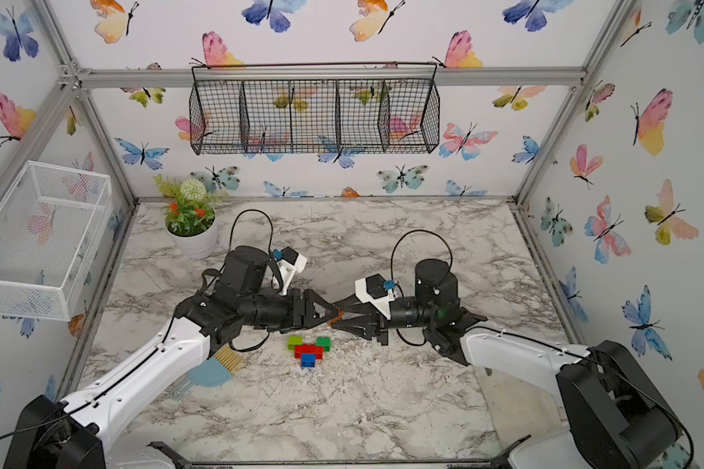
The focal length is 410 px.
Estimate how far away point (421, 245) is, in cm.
113.4
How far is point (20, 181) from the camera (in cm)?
72.2
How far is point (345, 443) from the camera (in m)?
0.81
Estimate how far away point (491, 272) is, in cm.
107.5
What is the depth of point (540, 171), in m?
1.17
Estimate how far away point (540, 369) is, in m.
0.52
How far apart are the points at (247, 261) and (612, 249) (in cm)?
81.9
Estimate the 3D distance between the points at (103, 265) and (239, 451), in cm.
64.5
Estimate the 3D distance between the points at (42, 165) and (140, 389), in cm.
51.5
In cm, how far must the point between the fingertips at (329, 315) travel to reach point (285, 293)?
10.3
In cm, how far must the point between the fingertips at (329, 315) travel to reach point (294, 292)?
11.1
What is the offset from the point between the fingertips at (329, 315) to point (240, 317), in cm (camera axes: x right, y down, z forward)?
-14.1, -2.3, -14.0
